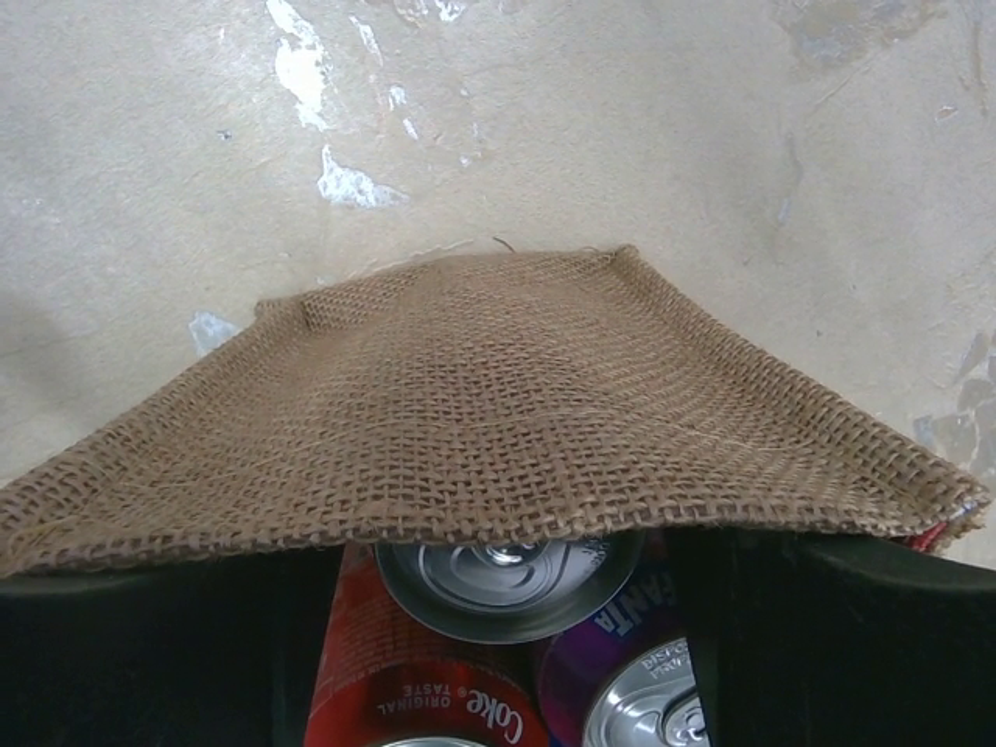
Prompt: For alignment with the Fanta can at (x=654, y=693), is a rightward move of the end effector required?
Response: Yes.

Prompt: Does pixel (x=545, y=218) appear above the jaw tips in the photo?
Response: Yes.

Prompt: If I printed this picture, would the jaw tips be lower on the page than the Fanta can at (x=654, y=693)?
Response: No.

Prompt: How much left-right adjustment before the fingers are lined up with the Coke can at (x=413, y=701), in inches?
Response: left 0.8

